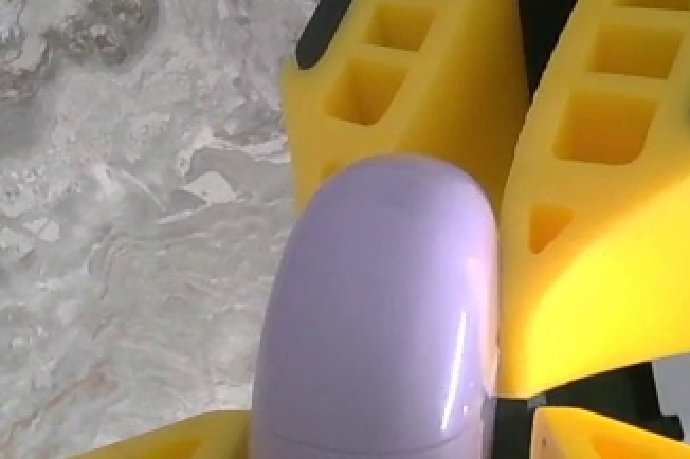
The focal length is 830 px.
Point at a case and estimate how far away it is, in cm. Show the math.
Location: (377, 375)
Opposite edges: (252, 395), (493, 407)
Span in the image = √((493 − 252)² + (407 − 395)²) = 241 px
Real span ≈ 2.2 cm
Distance = focal length × real span / span in the image = 830 × 2.2 / 241 = 7.6 cm
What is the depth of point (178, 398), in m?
0.383
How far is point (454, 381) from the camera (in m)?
0.071
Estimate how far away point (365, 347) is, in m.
0.070
